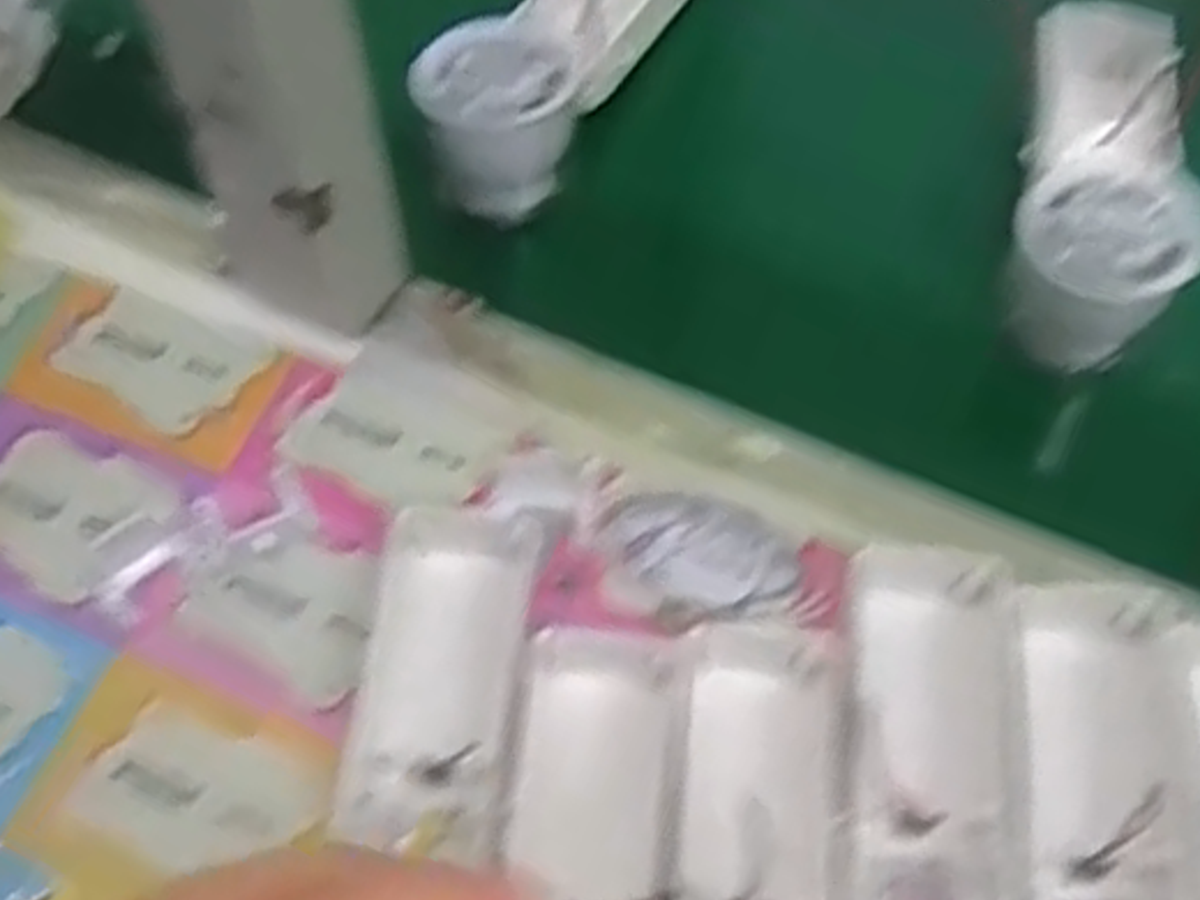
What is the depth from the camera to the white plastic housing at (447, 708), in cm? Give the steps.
Opposite edges: (465, 509), (409, 853)
Real span across the view ≈ 10.3 cm
Span in the image = sqrt((465 - 409)^2 + (853 - 509)^2) = 349 px
Focal length ≈ 1360 px
Distance from the camera = focal length * real span / span in the image = 1360 * 10.3 / 349 = 40.1 cm
